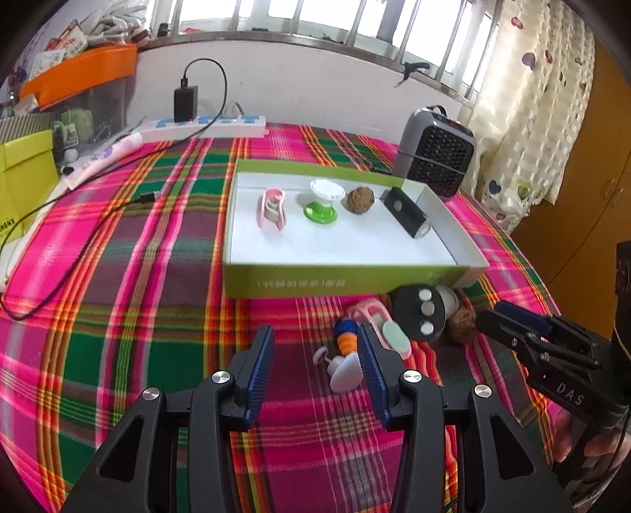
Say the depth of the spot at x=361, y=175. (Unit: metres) about 0.263 metres
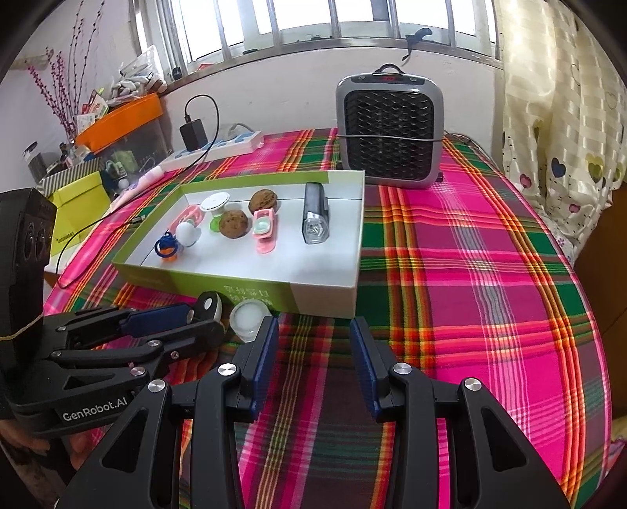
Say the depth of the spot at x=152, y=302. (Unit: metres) about 0.189 metres
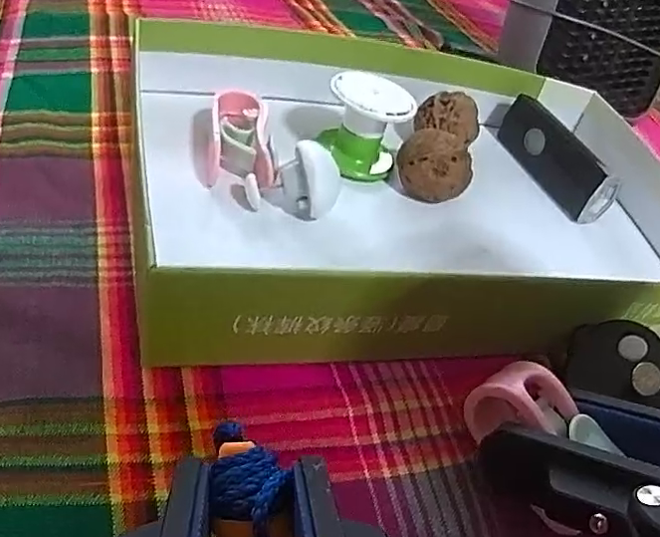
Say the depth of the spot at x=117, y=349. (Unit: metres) about 0.153 metres
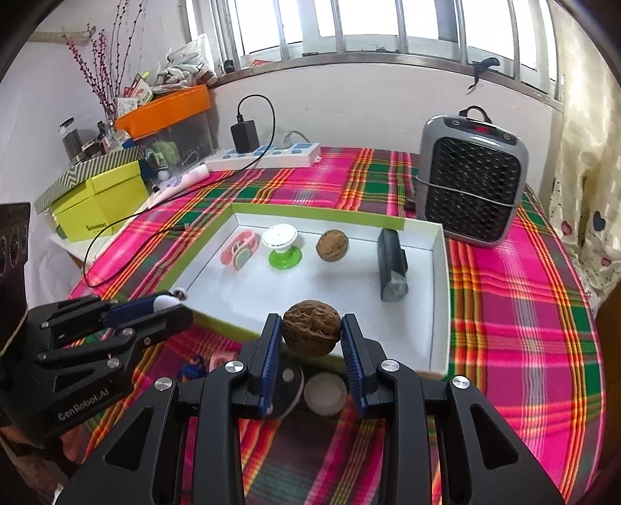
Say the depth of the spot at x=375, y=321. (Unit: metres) about 0.181 metres
